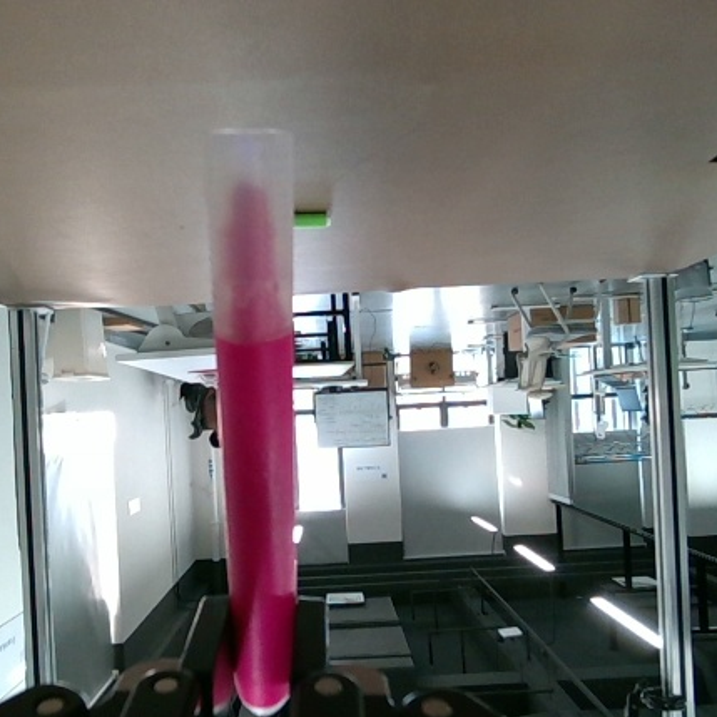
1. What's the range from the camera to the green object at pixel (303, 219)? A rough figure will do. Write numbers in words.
Seventy-one centimetres
